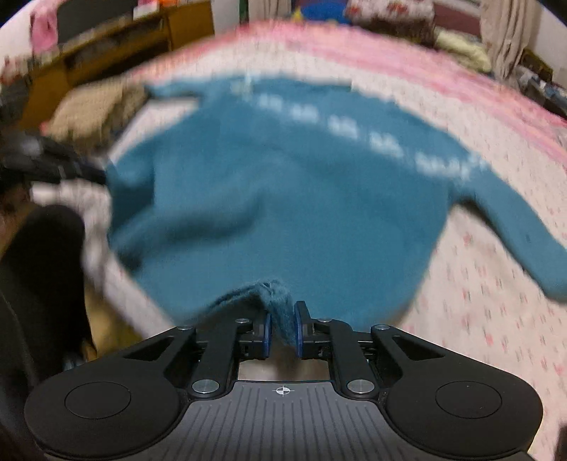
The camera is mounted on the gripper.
Q: How far from the camera would you say the surface at (146, 268) is?
A: 0.266 meters
Q: For the surface at (149, 288) and the surface at (273, 109), whose distance to the camera is larger?
A: the surface at (273, 109)
Q: What's the length of the vector from the surface at (146, 268) to the surface at (149, 288)?
A: 0.025 meters
Q: Which is at a greater distance from the camera, the surface at (161, 155) or the surface at (234, 49)?
A: the surface at (234, 49)
Q: Quick one: depth of the surface at (489, 280)?
A: 0.256 meters
Q: What is the distance between the camera and the surface at (115, 76)?
A: 1.004 meters
Q: If I drew a straight line from the surface at (273, 109) to the surface at (234, 49), how long would it be?
A: 0.477 meters
